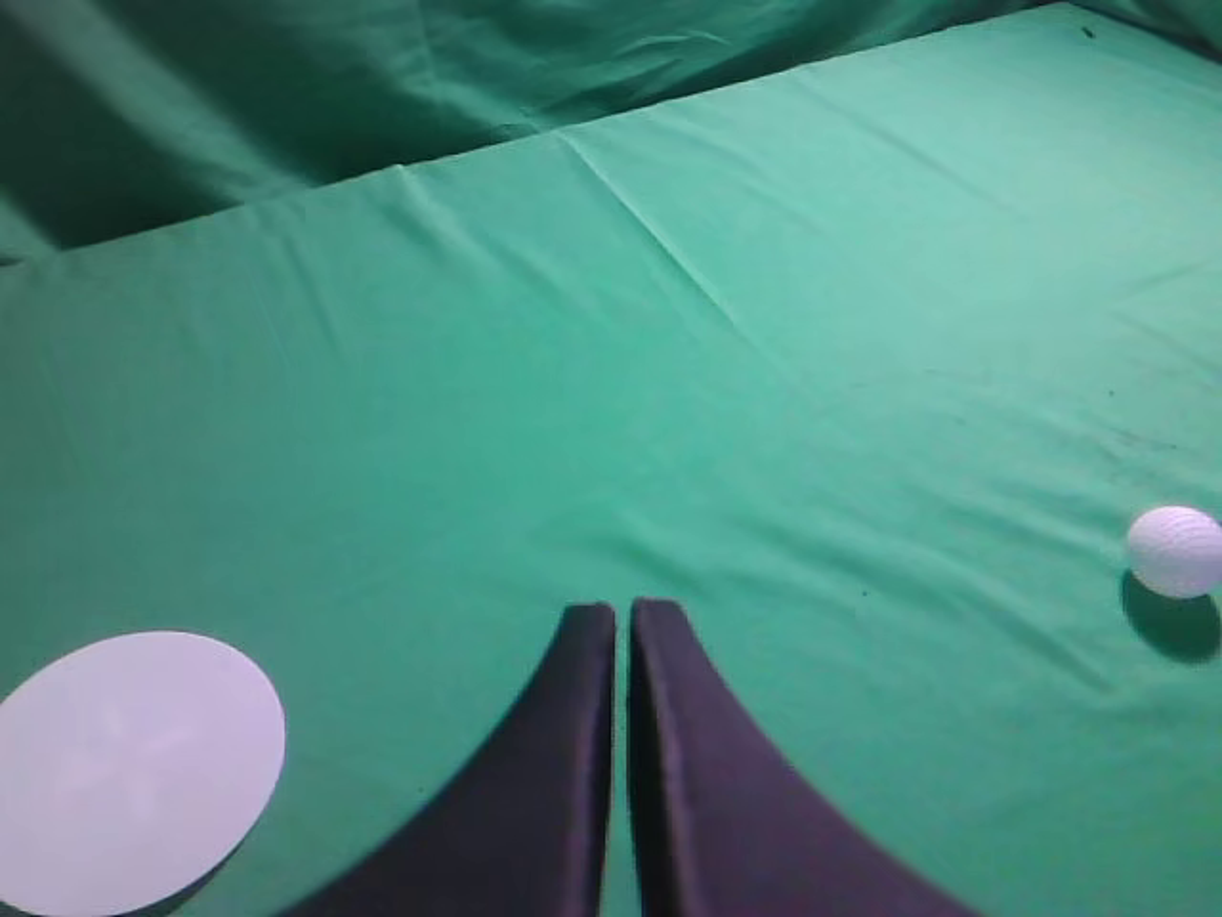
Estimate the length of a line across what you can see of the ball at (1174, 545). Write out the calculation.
Physical size: about 3.8 cm
Edges: (1174, 507), (1174, 597)
Size in the image = 597 - 507 = 90 px
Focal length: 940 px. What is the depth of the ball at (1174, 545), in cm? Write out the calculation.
Distance = focal length * physical size / size in the image = 940 * 3.8 / 90 = 39.7 cm
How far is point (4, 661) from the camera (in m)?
0.412
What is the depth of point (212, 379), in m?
0.542
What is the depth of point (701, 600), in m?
0.423
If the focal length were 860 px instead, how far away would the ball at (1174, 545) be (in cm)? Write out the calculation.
Distance = focal length * physical size / size in the image = 860 * 3.8 / 90 = 36.3 cm
